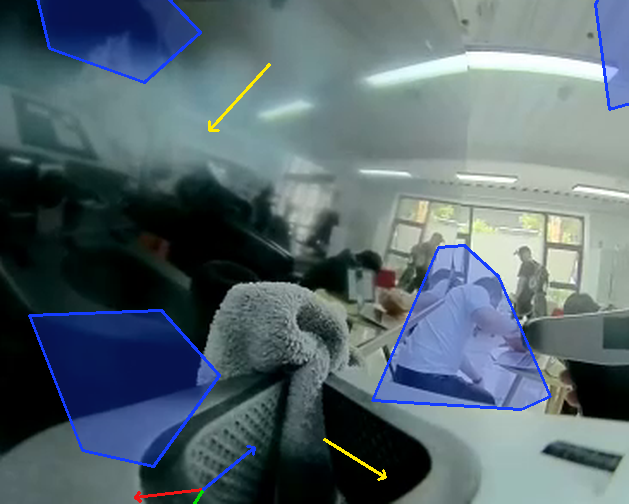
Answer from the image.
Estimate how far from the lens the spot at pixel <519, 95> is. The spot at pixel <519, 95> sits about 207.9 cm away.
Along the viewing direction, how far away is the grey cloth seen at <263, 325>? The grey cloth seen at <263, 325> sits about 10.1 cm away.
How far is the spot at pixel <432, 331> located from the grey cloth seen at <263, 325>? Straight line: 139.7 cm.
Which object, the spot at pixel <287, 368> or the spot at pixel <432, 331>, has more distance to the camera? That would be the spot at pixel <432, 331>.
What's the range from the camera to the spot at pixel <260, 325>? About 10.1 cm from the camera.
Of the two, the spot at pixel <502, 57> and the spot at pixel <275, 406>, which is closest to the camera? The spot at pixel <275, 406>, by the look of it.
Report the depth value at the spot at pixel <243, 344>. 10.1 cm or so.
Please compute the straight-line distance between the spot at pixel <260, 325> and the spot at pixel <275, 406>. Roughly 3.3 cm.
